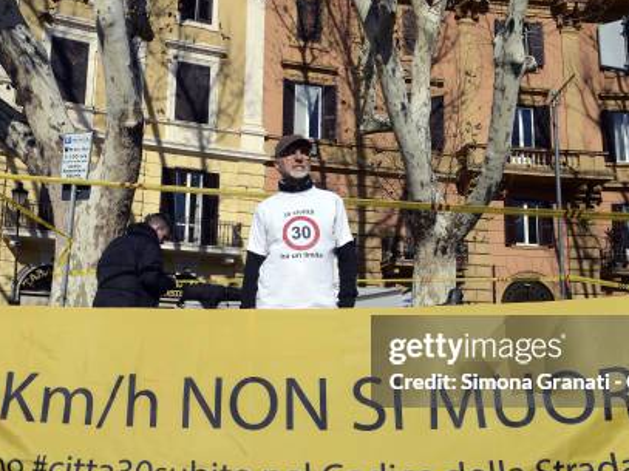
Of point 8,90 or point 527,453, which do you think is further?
point 8,90

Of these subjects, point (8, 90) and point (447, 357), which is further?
point (8, 90)

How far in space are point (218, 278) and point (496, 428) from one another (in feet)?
52.7

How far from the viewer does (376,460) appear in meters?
2.94

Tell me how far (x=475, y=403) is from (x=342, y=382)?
608 mm

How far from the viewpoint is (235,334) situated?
10.4ft

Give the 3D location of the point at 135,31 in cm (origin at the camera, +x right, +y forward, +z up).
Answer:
(-230, 858, 261)

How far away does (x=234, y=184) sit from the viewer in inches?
764

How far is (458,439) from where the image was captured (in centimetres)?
299

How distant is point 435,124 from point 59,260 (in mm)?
15962

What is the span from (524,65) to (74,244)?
281 inches

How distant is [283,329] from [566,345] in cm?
132

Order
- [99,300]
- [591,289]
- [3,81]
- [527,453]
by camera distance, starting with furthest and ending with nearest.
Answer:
1. [591,289]
2. [3,81]
3. [99,300]
4. [527,453]

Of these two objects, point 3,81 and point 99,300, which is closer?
point 99,300

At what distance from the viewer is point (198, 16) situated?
20.1 metres

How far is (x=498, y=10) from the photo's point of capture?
22.9m

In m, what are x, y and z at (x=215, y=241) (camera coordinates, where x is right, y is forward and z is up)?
(-2.81, 18.87, -0.18)

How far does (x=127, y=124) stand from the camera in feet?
23.6

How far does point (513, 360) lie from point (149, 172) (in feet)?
54.2

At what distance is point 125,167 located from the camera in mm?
7319

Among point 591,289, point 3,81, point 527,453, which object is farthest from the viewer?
point 591,289

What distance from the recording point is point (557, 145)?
68.6ft

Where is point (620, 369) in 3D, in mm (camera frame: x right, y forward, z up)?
(1390, 3096, -613)
